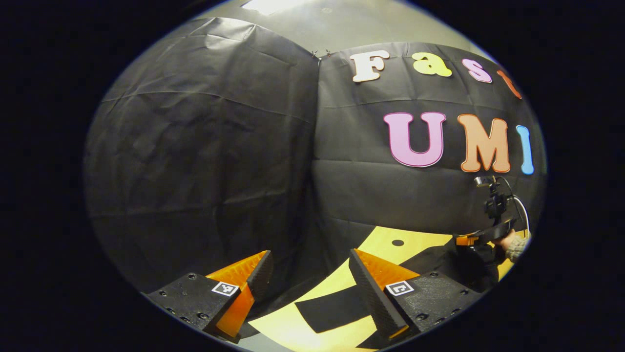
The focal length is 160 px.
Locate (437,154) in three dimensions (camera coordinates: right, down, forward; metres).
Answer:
(0.552, -0.118, 0.506)

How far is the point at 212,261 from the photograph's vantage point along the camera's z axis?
1.135ft

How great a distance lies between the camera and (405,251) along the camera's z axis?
406 mm

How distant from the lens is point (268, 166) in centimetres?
58.6

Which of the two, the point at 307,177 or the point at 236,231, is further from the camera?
the point at 307,177

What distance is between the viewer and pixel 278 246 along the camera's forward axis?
60.5 cm

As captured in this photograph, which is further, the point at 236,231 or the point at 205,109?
the point at 236,231

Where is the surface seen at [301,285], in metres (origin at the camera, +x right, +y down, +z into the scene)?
(-0.064, 0.723, 0.706)

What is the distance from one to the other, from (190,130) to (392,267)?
0.520 meters

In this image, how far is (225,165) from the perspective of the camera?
0.431 metres

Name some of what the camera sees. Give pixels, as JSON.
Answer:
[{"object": "counter", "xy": [293, 327]}]

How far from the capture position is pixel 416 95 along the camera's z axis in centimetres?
52.1

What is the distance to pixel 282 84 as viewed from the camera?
61.8 cm

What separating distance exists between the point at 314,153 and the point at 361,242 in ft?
2.122

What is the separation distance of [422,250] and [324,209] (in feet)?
1.985

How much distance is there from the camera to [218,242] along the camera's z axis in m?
0.385

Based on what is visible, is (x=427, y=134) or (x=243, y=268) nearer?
(x=243, y=268)

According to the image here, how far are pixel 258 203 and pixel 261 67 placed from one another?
68.3cm
